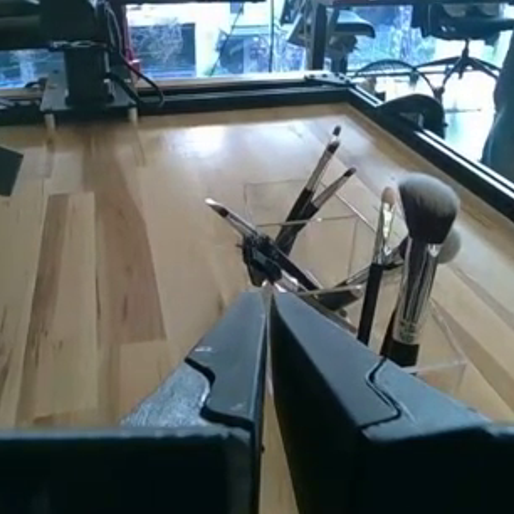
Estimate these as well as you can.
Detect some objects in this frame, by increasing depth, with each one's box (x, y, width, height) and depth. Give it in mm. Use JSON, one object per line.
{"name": "black makeup brush", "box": [383, 175, 77, 193], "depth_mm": 221}
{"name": "black makeup brush", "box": [205, 198, 116, 93], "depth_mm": 234}
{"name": "black makeup brush", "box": [314, 228, 148, 84], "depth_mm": 295}
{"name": "clear acrylic organizer", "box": [245, 180, 222, 216], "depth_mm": 454}

